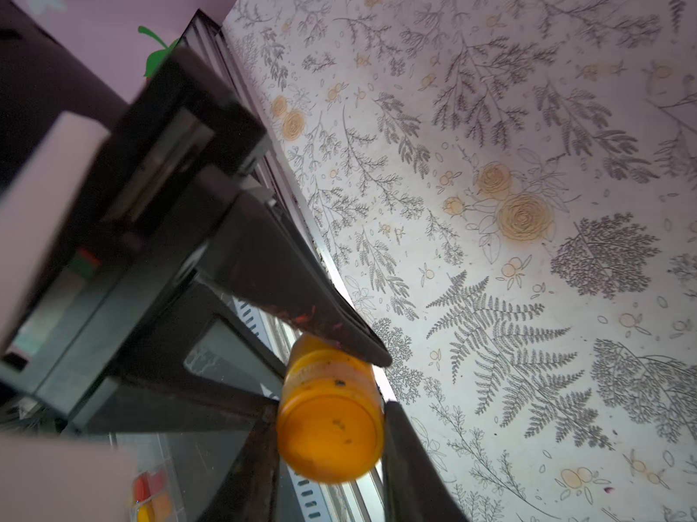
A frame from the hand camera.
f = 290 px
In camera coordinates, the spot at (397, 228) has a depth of 0.318m.
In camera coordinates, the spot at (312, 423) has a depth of 0.078m.
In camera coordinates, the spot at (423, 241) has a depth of 0.304m.
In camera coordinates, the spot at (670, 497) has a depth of 0.220m.
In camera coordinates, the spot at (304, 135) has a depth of 0.383m.
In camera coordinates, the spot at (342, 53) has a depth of 0.358m.
